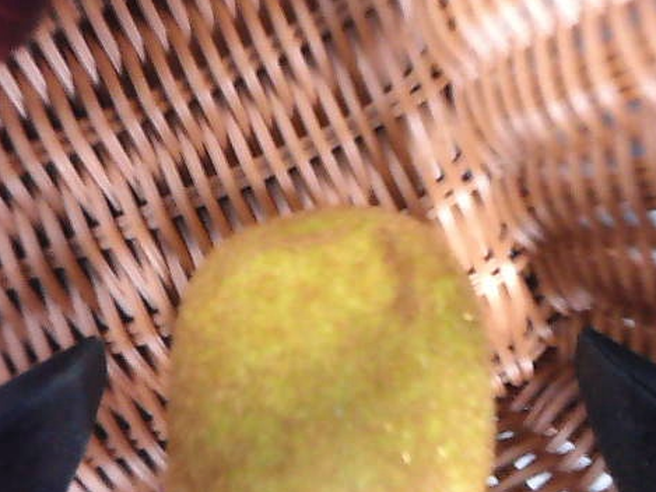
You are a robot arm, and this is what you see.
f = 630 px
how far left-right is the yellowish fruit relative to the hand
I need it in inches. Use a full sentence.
The side offset from the fingertips to the yellowish fruit works out to 0.1 inches to the left.
